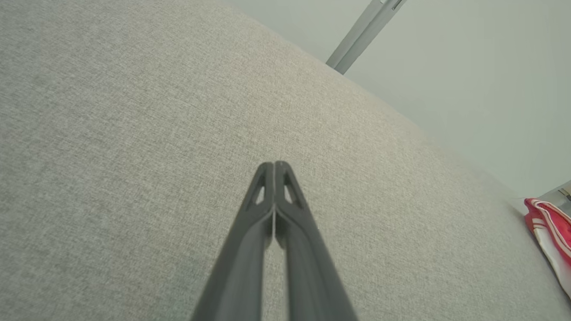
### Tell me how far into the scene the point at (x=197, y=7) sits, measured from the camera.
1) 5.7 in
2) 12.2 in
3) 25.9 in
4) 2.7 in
2

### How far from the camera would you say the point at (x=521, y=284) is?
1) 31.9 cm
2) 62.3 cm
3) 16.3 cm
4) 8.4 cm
1

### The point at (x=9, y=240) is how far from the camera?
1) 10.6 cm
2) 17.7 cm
1

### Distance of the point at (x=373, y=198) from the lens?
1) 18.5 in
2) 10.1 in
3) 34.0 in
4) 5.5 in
2

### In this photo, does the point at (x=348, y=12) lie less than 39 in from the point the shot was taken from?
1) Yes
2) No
1

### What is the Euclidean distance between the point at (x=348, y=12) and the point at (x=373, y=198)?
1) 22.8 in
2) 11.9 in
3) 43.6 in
1

